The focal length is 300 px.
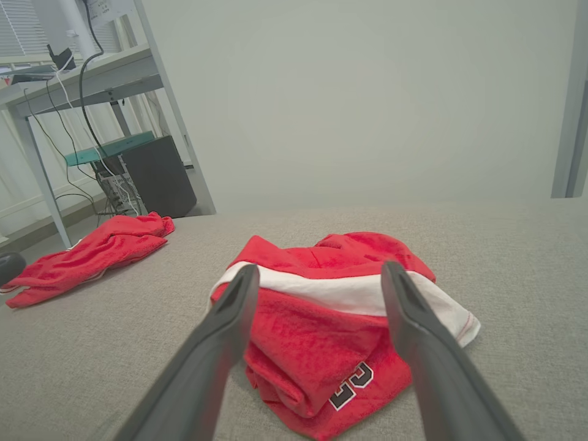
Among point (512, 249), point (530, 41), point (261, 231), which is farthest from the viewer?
point (530, 41)

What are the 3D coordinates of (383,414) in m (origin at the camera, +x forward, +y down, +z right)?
(0.181, 0.126, 0.057)

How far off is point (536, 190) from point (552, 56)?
26.9 centimetres

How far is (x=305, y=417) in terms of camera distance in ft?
0.581

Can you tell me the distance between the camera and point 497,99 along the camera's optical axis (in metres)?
0.610

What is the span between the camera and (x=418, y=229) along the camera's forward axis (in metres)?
0.380

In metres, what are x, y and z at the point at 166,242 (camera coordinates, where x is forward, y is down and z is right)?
(0.510, 0.037, -0.209)

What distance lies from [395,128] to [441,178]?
165mm

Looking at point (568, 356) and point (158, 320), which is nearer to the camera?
point (568, 356)

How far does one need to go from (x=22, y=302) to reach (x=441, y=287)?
0.543m

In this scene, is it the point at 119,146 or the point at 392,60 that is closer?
the point at 392,60

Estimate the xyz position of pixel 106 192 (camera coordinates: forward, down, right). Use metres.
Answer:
(1.488, -0.127, -0.879)

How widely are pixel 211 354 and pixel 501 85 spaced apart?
0.753 metres

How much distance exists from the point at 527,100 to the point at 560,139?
0.373 feet

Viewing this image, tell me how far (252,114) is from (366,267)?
0.711m

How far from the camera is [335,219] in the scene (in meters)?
0.465

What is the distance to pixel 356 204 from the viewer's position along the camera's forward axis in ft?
2.728

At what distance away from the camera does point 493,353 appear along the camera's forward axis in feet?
0.645

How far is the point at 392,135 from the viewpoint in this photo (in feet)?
2.361

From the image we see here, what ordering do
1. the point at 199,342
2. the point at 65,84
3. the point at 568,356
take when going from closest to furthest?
the point at 199,342 → the point at 568,356 → the point at 65,84

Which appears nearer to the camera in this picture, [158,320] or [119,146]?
[158,320]

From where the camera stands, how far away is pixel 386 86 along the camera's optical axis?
68.2cm

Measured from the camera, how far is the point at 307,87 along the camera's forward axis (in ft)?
2.452
